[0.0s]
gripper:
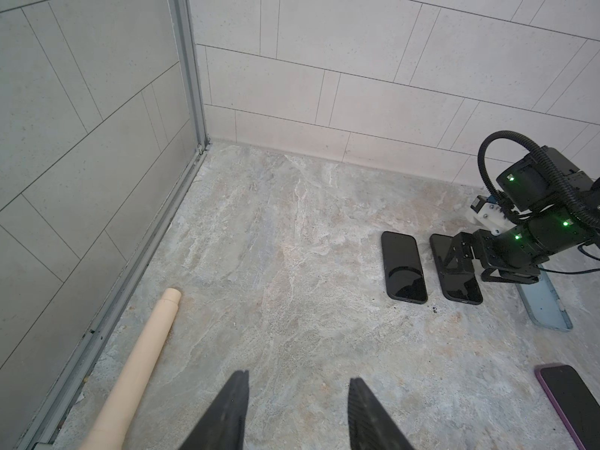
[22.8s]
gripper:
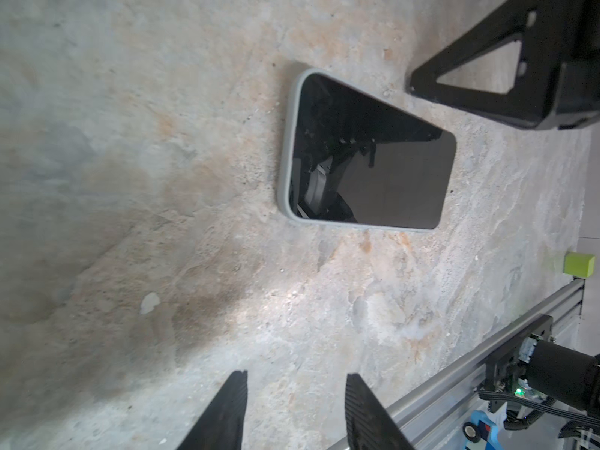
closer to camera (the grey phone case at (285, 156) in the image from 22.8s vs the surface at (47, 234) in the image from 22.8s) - The surface at (47, 234) in the image from 22.8s.
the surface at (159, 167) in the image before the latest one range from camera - 548 mm.
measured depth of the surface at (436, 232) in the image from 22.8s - 228 mm.
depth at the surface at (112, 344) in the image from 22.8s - 105 mm.
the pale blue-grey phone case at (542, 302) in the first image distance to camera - 500 mm.
